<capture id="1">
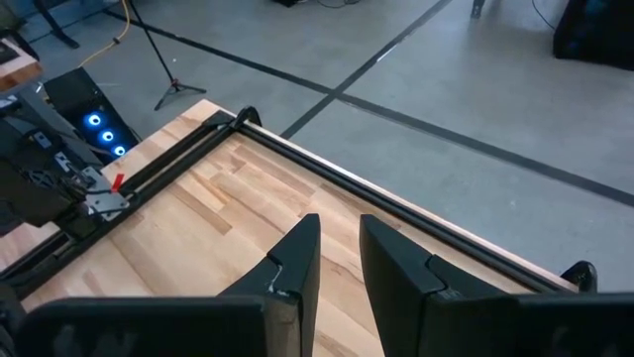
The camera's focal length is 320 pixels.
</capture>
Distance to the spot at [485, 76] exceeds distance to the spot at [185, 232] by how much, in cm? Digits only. 159
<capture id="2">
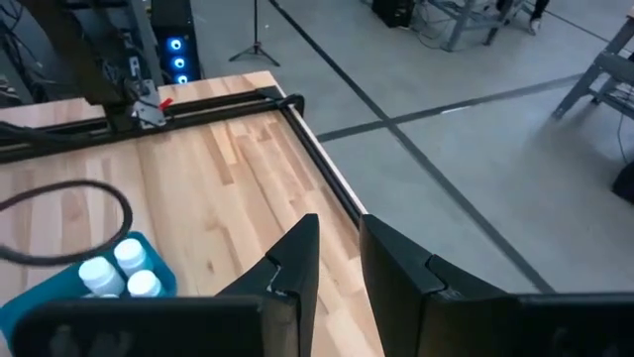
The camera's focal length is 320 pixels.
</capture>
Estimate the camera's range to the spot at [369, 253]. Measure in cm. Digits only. 9
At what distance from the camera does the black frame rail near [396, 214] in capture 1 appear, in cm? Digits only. 56
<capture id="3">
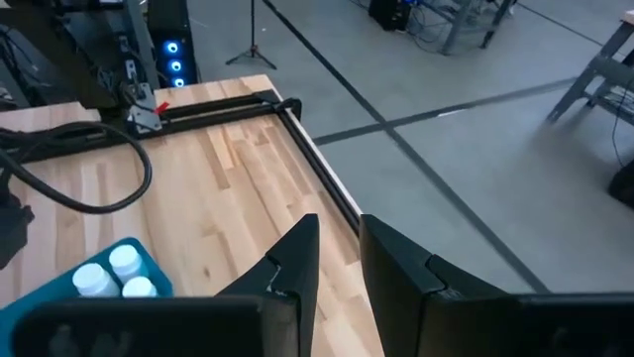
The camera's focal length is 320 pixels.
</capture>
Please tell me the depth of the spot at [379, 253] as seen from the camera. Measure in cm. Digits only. 8
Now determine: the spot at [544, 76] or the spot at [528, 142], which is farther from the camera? spot at [544, 76]
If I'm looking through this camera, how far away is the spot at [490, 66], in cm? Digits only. 322
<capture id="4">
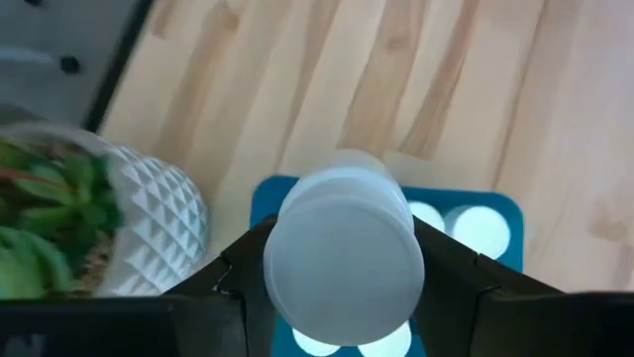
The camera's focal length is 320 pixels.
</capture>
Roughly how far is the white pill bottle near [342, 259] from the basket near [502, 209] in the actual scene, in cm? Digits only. 18
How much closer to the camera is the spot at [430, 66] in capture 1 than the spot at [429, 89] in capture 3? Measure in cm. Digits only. 41
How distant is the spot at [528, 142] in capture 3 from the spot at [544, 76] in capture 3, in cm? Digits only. 126
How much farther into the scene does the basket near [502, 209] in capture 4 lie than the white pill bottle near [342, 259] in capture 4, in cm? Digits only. 14
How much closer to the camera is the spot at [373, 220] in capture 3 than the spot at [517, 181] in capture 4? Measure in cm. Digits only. 18
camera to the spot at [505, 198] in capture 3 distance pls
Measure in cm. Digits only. 200
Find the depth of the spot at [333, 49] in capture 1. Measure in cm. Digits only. 272
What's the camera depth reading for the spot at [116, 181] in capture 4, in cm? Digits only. 18
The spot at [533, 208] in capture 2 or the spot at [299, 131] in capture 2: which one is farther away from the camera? spot at [533, 208] in capture 2
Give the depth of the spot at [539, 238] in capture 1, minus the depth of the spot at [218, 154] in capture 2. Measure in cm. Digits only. 70
